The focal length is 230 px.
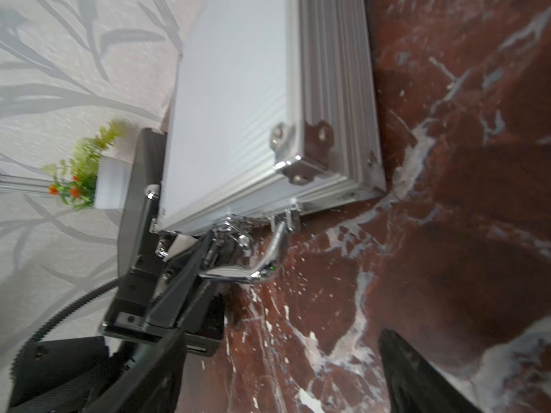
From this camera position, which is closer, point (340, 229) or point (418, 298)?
point (418, 298)

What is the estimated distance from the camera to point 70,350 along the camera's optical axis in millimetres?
212

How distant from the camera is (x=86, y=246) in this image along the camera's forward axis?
30.38 inches

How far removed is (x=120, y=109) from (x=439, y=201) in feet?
2.37

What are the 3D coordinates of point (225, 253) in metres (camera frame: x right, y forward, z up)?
(-0.043, 0.201, -0.038)

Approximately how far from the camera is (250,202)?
0.14m

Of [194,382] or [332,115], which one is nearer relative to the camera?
[332,115]

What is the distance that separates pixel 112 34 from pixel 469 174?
622 millimetres

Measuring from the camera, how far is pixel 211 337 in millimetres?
214

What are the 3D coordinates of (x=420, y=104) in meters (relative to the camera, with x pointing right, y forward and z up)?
(0.079, 0.124, 0.051)

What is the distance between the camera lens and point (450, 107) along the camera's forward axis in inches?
4.48

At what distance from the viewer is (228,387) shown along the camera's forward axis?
0.25m

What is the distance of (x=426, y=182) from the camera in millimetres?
119

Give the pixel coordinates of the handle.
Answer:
[265,264]

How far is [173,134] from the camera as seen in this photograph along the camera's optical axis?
0.23m

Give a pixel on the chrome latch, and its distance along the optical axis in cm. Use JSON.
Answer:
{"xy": [230, 228], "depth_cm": 17.0}

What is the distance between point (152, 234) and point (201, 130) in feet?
0.81

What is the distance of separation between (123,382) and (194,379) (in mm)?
304

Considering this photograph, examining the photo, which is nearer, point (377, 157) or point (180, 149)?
point (377, 157)
